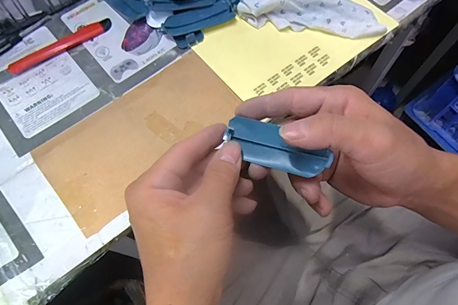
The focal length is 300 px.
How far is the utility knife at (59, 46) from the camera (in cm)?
35.1
